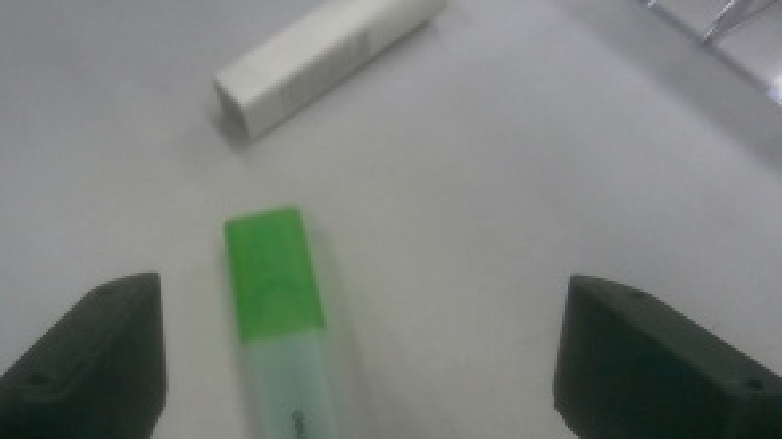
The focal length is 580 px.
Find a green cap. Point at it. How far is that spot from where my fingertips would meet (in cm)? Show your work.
Where the fingertips would meet: at (353, 302), depth ≈ 11.2 cm
Green cap: at (266, 239), depth ≈ 17.1 cm
Forward = object depth - fingertip depth = 17.1 - 11.2 = 5.9 cm
Right of the fingertips ≈ -2.1 cm
Down from the fingertips ≈ -1.5 cm
Distance = sqrt(forward^2 + right^2 + down^2) = sqrt(5.9^2 + (-2.1)^2 + (-1.5)^2) = 6.4 cm
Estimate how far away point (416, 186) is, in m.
0.193
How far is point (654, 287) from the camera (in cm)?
17.2
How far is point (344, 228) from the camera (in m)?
0.188
